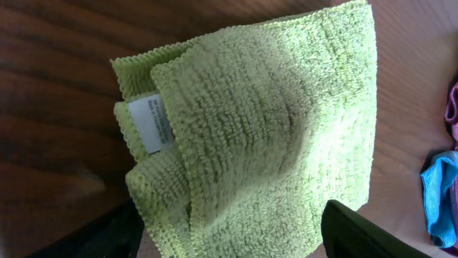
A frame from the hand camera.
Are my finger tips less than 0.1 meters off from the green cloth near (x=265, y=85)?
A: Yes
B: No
A
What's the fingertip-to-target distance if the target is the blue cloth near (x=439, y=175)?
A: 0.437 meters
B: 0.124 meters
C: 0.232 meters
A
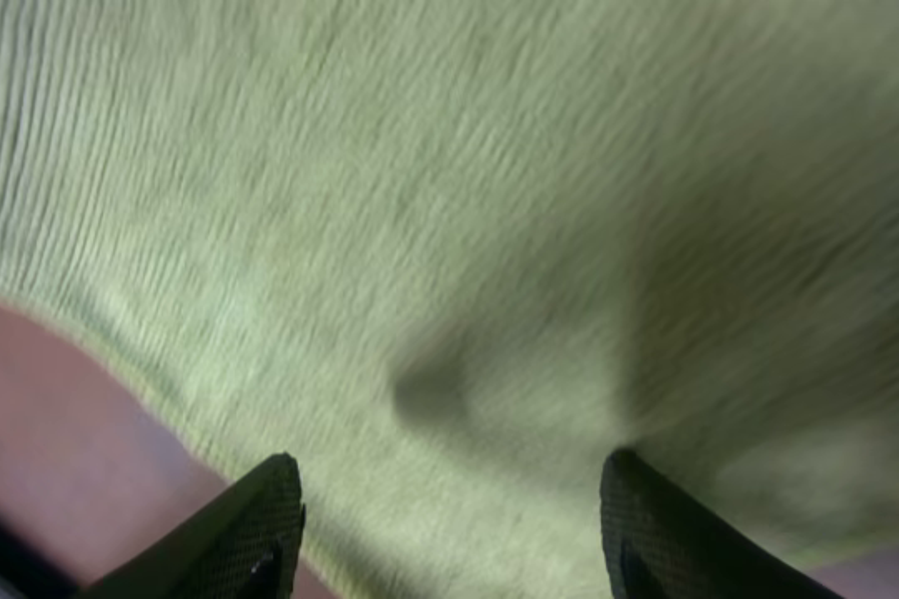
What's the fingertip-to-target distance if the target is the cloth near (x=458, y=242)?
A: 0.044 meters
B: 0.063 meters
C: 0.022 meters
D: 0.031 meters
A
